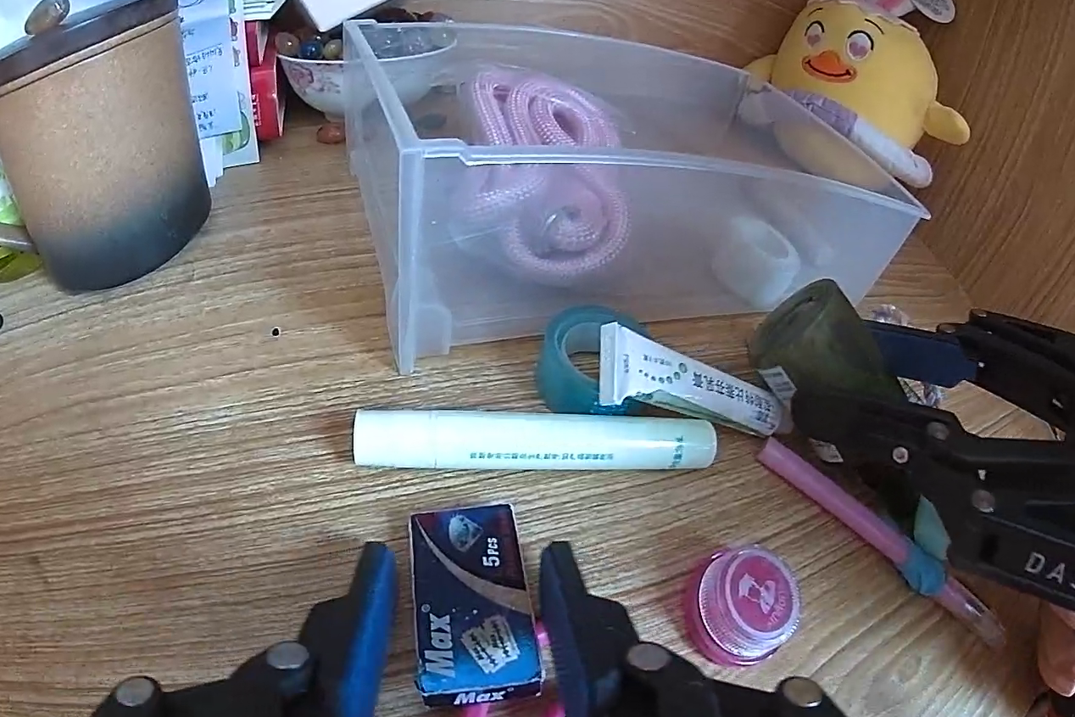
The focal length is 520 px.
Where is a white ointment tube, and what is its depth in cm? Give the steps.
Location: (387, 439)
Edge pixels: (534, 414), (534, 469)
Size in the image = 469 − 414 = 55 px
Physical size ≈ 1.5 cm
Distance from the camera = focal length × physical size / size in the image = 520 × 1.5 / 55 = 14.2 cm
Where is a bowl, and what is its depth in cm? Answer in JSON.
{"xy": [316, 79], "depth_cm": 22.7}
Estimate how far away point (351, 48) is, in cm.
16.7
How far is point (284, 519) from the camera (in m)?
0.134
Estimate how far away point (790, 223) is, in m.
0.157
